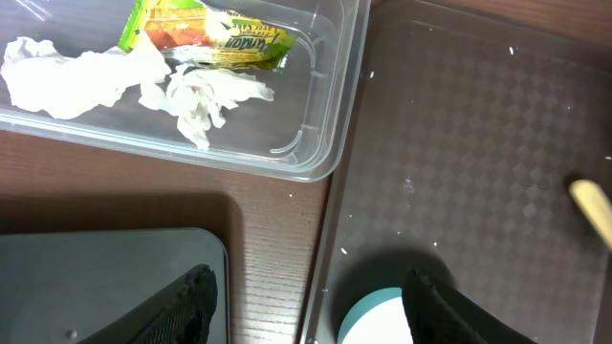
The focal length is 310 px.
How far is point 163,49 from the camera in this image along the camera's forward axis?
0.790 ft

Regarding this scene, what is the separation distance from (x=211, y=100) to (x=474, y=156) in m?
0.23

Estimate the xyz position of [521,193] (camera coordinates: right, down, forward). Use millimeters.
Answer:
(202, 20, 291)

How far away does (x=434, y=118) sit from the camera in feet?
0.92

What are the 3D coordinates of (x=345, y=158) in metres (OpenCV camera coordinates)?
(0.033, -0.013, 0.273)

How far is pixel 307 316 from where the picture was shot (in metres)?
0.28

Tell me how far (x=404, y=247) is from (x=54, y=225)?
0.979 feet

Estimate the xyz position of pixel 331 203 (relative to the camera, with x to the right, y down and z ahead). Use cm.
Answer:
(2.0, 2.7, 27.4)

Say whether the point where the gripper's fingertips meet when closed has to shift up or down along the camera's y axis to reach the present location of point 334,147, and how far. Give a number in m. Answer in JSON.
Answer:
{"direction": "up", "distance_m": 0.047}

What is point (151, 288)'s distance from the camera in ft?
0.85

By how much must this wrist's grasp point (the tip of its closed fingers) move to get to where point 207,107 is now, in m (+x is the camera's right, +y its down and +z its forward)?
(-0.072, -0.081, 0.129)

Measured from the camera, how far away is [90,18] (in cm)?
25.1

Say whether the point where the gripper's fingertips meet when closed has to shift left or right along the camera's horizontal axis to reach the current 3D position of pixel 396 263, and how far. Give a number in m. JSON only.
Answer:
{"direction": "right", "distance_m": 0.080}

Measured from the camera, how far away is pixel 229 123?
0.26m

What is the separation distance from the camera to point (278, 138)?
0.879 ft

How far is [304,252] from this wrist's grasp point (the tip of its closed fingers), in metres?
0.18

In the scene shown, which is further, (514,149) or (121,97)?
(514,149)

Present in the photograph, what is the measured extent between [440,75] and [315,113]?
120mm

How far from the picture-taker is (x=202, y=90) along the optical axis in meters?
0.22

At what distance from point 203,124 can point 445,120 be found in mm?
209

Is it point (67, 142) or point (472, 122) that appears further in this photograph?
point (472, 122)

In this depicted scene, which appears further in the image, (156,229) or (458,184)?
(458,184)

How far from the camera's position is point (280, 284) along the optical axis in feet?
0.90

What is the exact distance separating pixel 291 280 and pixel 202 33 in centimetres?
21.9

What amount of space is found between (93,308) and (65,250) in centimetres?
5.3
